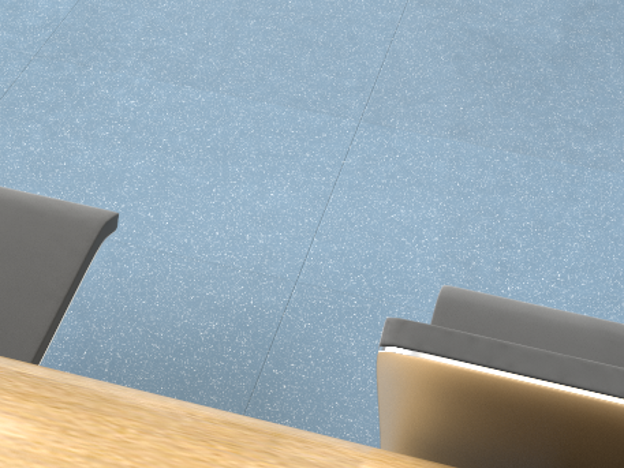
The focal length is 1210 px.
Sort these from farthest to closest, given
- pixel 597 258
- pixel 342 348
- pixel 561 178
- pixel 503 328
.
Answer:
1. pixel 561 178
2. pixel 597 258
3. pixel 342 348
4. pixel 503 328

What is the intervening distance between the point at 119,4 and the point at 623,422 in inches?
83.8

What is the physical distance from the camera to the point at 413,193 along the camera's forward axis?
238 centimetres

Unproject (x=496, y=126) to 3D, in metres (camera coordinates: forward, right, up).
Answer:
(2.55, 0.39, 0.23)

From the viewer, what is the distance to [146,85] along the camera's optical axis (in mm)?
2601

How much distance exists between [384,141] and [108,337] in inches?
29.1

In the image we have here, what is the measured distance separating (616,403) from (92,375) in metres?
1.28

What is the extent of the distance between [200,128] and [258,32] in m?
0.38

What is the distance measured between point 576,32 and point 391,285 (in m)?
0.97

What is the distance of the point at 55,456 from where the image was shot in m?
0.96

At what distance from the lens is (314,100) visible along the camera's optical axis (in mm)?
2586

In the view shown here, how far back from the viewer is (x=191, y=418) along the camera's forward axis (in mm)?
1005

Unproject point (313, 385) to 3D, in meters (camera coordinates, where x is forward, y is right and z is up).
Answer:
(2.03, 0.00, -0.25)

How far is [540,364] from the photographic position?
0.91 m

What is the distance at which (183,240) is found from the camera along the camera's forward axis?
2262mm

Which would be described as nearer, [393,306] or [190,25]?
[393,306]

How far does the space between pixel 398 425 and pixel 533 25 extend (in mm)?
1907

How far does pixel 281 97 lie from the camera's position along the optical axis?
259 centimetres

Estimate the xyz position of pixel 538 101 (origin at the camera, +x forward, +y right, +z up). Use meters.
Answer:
(2.61, 0.49, 0.29)

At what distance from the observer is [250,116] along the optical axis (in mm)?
2538

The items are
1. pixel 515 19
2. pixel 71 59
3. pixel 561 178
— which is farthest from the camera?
pixel 515 19

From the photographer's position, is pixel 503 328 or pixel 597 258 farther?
pixel 597 258

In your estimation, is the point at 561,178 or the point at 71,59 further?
the point at 71,59
